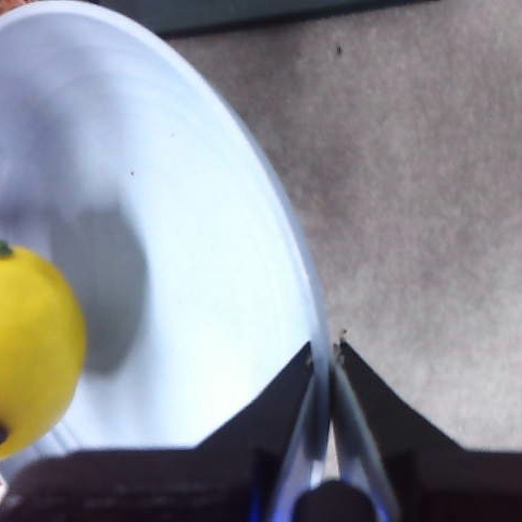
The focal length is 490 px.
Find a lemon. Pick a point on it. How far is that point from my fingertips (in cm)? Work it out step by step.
Where the fingertips would meet: at (325, 354), depth ≈ 13.4 cm
Lemon: at (28, 325), depth ≈ 17.3 cm
Forward = object depth - fingertip depth = 17.3 - 13.4 = 3.9 cm
Right of the fingertips ≈ -10.4 cm
Down from the fingertips ≈ -0.3 cm
Total distance = √(forward² + right² + down²) = √(3.9² + (-10.4)² + (-0.3)²) = 11.1 cm
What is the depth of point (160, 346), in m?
0.19
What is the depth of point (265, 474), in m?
0.07
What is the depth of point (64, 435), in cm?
21.1
